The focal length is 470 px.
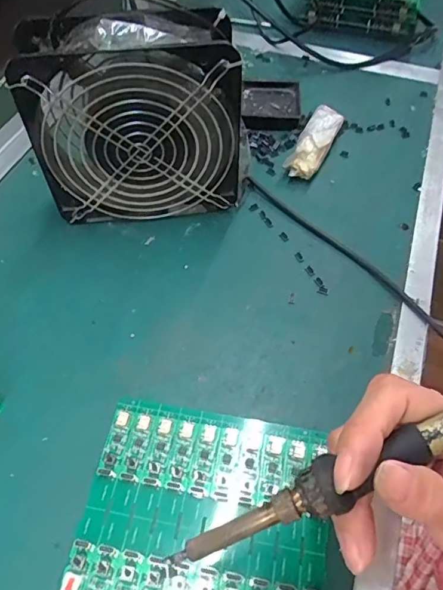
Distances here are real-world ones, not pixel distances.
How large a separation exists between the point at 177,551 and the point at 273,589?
55mm

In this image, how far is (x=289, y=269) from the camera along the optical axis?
0.379 meters

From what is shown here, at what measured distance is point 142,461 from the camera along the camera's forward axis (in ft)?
0.968

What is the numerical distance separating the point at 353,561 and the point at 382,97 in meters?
0.454

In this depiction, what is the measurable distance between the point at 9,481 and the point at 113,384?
8.1cm

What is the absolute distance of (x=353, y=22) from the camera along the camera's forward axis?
1.804ft

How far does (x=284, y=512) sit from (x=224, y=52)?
0.861 ft

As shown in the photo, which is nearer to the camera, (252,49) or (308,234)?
(308,234)

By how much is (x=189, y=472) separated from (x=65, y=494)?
74 millimetres

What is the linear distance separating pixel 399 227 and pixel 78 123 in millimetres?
273

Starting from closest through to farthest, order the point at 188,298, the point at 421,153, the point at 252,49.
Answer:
the point at 188,298 → the point at 421,153 → the point at 252,49

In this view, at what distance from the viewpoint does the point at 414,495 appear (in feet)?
0.600

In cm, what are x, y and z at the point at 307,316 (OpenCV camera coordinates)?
(6.4, 1.6, 35.3)

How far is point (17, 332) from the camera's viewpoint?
1.120ft

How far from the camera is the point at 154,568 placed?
264mm

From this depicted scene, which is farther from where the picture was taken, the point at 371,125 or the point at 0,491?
the point at 371,125

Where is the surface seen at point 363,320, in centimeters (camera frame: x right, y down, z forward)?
(10.5, 1.9, 35.0)

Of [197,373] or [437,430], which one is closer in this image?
[437,430]

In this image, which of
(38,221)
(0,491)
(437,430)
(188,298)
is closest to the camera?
(437,430)

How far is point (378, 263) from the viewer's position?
0.376 meters

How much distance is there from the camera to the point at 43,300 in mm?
359

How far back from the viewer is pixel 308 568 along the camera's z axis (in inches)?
10.28

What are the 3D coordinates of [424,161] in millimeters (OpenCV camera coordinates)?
(195, -128, 446)
